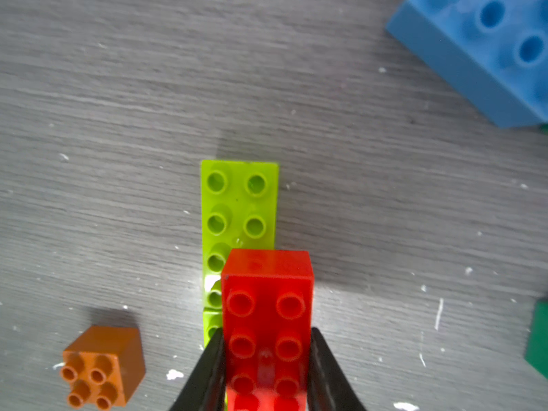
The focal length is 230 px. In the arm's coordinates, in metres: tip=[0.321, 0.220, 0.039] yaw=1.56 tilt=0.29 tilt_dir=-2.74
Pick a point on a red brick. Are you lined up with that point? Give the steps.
Red brick: pixel (267, 305)
Where the gripper would land: (270, 338)
Gap right in the picture ≈ 0.000 m
Gap up in the picture ≈ 0.023 m
Picture right, in the arm's axes = (cos(yaw), sin(yaw)) = (cos(1.56), sin(1.56)) = (0.011, 1.000)
Picture up, in the arm's axes = (-sin(yaw), cos(yaw)) = (-1.000, 0.011)
Move = gap right × picture right + gap up × picture up = 0.000 × (0.011, 1.000) + 0.023 × (-1.000, 0.011) = (-0.023, 0.000) m
Goal = tip + move = (0.321, 0.220) + (-0.023, 0.000) = (0.298, 0.220) m
Distance to move = √((-0.023)² + 0.000²) = 0.023 m
Lined up (within 0.02 m)? 0.023 ≥ 0.02, so no
